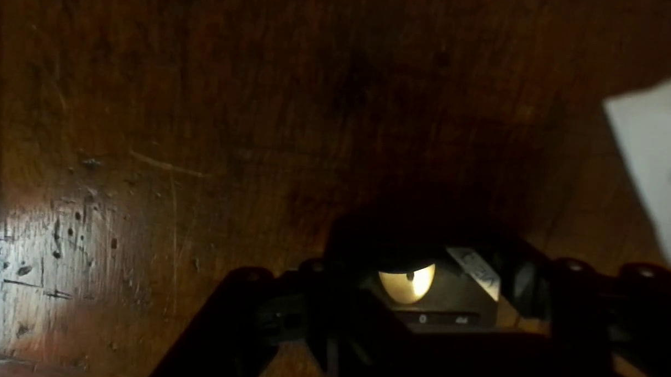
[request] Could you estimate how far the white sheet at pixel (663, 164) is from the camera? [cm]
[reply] 15.3 centimetres
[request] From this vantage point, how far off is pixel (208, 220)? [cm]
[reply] 16.9 centimetres
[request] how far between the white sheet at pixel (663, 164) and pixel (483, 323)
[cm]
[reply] 9.2 centimetres
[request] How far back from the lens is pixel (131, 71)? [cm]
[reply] 15.6 centimetres
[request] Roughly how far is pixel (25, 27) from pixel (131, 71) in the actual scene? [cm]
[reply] 4.2 centimetres
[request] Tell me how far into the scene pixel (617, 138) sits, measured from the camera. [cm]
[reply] 15.2 centimetres
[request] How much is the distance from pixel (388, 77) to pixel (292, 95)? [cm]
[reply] 3.7 centimetres
